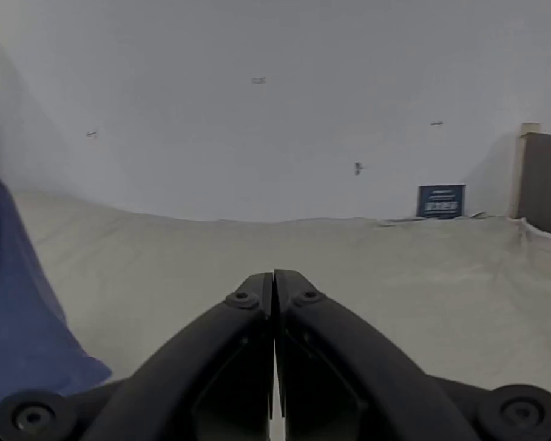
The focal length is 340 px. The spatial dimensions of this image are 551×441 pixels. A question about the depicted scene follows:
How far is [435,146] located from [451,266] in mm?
494

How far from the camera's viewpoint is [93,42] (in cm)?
105.0

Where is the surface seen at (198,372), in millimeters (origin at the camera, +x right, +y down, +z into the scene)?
(-15, 32, 68)

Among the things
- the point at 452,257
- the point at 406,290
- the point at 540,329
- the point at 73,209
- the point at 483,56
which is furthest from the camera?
the point at 73,209

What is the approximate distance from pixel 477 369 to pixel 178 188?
3.395 feet

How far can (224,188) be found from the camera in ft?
3.828

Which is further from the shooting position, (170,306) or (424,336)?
(170,306)

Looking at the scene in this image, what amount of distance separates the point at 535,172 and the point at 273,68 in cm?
92.3

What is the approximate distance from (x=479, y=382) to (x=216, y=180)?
964 mm

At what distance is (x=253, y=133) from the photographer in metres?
1.101

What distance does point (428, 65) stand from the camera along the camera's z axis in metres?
0.981

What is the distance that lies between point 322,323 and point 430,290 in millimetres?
671

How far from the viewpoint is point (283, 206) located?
1.169 meters

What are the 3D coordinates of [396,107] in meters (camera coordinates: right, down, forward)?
(0.399, -0.355, 1.037)

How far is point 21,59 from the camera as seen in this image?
1.097 m

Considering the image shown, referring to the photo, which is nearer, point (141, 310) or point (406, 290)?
point (141, 310)

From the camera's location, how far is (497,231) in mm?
892

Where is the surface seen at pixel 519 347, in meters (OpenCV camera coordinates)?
(0.382, 0.234, 0.456)

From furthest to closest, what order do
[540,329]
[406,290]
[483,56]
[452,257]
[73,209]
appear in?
[73,209]
[483,56]
[452,257]
[406,290]
[540,329]

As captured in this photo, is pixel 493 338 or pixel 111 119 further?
pixel 111 119

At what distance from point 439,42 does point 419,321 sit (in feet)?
2.936

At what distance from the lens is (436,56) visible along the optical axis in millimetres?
968

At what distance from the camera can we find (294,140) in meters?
1.097
